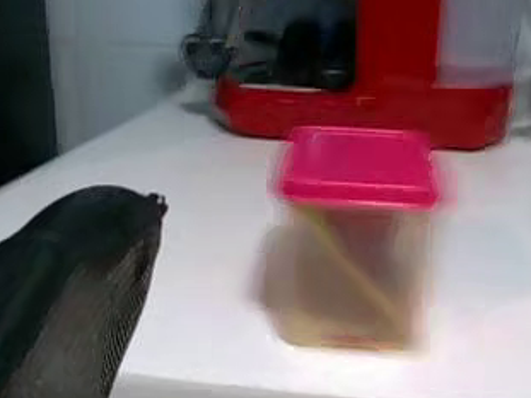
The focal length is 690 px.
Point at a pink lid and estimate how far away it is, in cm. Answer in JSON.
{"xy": [333, 166], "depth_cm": 22.9}
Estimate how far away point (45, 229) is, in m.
0.08
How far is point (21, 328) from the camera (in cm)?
6.4
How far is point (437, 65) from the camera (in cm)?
51.5
